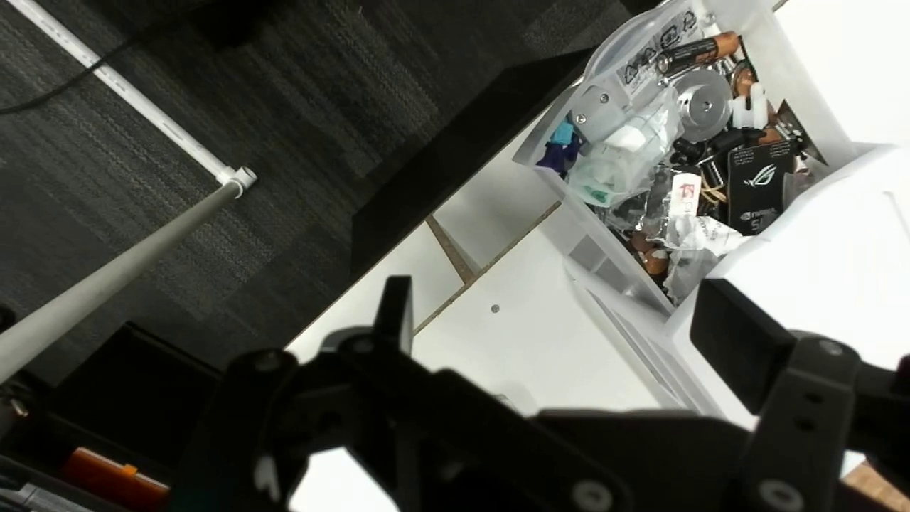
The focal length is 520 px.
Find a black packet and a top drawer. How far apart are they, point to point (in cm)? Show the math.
Black packet: at (761, 185), depth ≈ 34.4 cm
Top drawer: at (793, 74), depth ≈ 31.5 cm
Offset across the image ≈ 6.3 cm
Depth offset = 34.4 − 31.5 = 2.9 cm
Straight-line distance = √(offset across the image² + depth offset²) = √(6.3² + 2.9²) = 6.9 cm
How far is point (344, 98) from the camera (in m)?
1.16
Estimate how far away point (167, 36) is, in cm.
106.3
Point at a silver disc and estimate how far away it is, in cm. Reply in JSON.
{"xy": [704, 104], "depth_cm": 33.1}
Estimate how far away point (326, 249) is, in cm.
124.5
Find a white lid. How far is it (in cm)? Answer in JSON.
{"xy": [846, 257], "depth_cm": 32.6}
